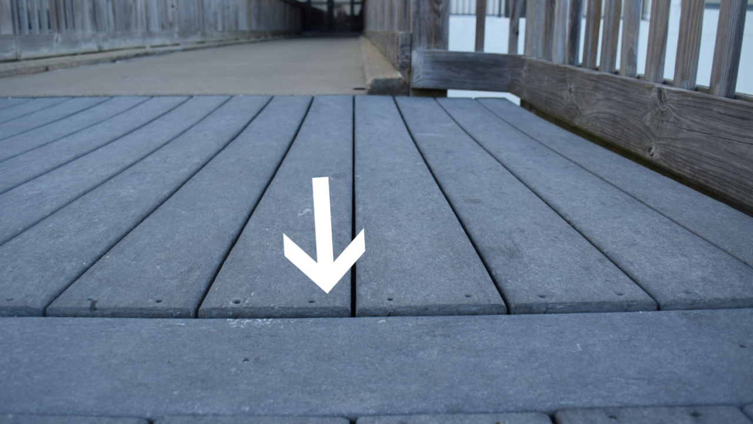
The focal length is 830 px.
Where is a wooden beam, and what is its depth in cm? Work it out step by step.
Pixel: (462, 70)
Edges: (410, 69), (512, 71)
Apparent size = √((512 - 410)² + (71 - 69)²) = 102 px
Actual size ≈ 36.0 cm
Distance = focal length × actual size / apparent size = 830 × 36.0 / 102 = 292.9 cm
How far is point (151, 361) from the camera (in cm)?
105.5
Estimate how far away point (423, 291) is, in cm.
120.0
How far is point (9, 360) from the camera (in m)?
1.056
